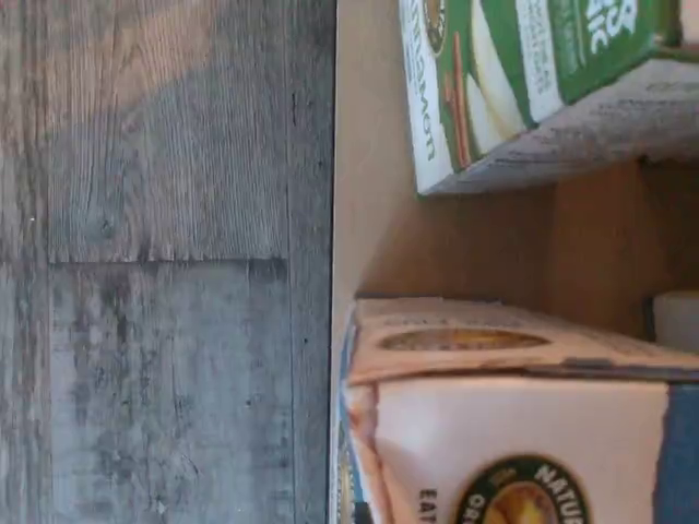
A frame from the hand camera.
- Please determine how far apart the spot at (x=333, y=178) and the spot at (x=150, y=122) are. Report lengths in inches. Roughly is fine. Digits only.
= 5
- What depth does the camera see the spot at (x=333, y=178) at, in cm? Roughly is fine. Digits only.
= 30
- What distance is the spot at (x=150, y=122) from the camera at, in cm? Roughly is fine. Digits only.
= 37
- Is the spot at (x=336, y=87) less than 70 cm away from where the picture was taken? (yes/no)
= yes
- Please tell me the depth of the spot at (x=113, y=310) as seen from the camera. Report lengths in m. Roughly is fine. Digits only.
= 0.37
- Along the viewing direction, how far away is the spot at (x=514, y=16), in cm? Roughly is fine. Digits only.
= 14
